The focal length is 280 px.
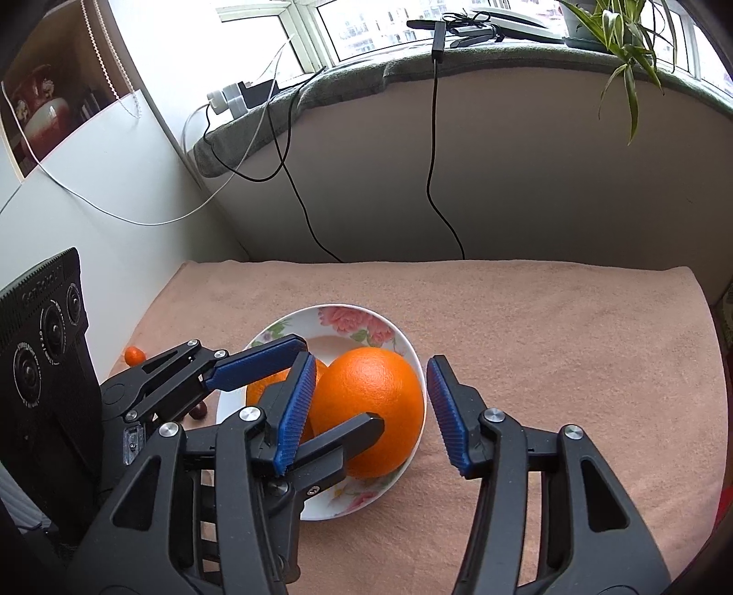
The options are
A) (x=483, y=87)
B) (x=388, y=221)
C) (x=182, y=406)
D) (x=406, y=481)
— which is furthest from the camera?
(x=388, y=221)

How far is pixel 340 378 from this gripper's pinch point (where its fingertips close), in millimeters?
20

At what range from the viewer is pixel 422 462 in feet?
0.54

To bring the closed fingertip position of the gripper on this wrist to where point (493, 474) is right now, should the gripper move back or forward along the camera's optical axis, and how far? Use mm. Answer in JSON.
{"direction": "back", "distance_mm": 77}

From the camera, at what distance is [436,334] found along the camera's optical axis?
228 millimetres

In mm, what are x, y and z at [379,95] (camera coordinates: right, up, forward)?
(13, 234, 282)

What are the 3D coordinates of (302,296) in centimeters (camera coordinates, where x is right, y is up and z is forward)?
(-7.4, -0.9, 31.3)

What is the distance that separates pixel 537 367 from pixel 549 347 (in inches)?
0.79

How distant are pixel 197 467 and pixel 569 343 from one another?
241 millimetres

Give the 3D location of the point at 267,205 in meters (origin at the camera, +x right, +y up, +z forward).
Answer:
(-0.189, 0.157, 0.488)

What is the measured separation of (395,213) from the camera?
1.332ft

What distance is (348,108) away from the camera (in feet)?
1.00

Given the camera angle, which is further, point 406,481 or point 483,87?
point 483,87

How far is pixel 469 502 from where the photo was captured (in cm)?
13.5

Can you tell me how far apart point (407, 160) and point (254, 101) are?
0.30 m

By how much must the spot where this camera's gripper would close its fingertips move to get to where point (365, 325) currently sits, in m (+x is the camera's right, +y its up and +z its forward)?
(-0.003, 0.007, 0.097)

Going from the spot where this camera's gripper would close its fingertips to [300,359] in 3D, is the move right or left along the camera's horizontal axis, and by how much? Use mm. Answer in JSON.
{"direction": "left", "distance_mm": 29}

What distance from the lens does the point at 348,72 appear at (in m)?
0.28

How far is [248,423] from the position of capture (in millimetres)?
69

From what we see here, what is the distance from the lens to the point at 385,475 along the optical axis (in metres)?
0.14

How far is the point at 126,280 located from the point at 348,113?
0.48m

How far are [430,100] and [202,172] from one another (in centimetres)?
44.9

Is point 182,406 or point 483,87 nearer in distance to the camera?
point 182,406

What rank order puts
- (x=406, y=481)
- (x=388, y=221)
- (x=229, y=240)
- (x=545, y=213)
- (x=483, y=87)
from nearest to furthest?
(x=406, y=481) < (x=483, y=87) < (x=545, y=213) < (x=388, y=221) < (x=229, y=240)

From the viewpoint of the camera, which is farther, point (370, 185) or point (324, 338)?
point (370, 185)

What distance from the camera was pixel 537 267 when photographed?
234 mm

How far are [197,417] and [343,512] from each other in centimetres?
20.1
